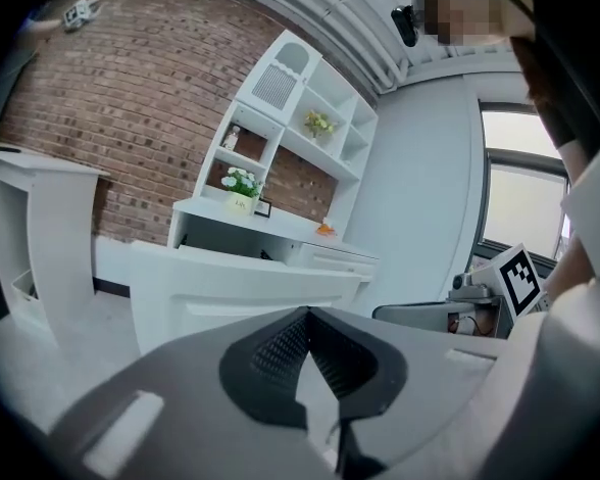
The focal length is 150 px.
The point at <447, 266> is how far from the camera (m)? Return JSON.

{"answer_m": 0.827}

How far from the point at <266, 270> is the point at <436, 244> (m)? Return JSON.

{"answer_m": 1.270}

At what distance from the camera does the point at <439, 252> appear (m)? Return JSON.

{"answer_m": 0.886}

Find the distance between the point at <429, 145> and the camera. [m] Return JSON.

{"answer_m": 0.979}

